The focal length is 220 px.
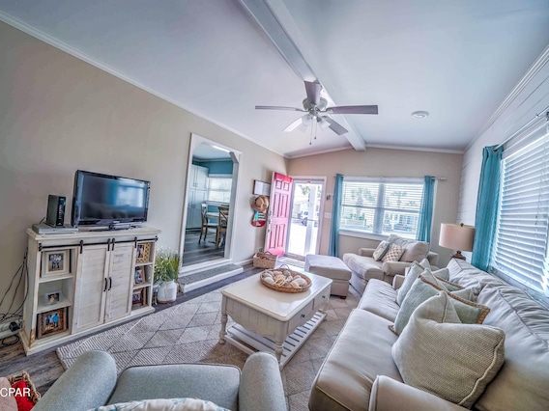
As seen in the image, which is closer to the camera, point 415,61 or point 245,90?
point 415,61

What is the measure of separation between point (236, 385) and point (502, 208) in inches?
113

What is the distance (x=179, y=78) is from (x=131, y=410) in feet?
9.18

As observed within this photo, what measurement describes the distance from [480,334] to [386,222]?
3.77 m

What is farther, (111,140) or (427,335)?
(111,140)

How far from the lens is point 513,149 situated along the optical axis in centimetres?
213

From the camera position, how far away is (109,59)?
2146 mm

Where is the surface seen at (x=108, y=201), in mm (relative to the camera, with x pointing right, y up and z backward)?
(-1637, 42, -2175)

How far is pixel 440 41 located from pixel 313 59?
0.94 metres

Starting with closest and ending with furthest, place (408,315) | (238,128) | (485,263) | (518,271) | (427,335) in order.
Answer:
(427,335)
(408,315)
(518,271)
(485,263)
(238,128)

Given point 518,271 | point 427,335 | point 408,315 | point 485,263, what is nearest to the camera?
point 427,335

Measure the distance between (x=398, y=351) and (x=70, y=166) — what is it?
9.80 ft

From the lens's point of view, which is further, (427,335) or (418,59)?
(418,59)

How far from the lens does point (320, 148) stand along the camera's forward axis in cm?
486

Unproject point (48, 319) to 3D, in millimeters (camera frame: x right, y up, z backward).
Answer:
(-1855, -941, -1801)

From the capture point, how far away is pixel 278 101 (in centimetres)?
296

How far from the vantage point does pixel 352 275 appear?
3.65 meters

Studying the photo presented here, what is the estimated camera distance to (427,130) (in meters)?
3.34

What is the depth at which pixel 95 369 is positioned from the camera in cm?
87

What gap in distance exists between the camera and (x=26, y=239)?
190 centimetres

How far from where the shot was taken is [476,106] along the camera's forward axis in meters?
2.45

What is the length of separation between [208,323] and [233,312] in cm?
57

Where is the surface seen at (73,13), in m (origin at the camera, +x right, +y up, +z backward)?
(-1.54, 1.48, -1.68)
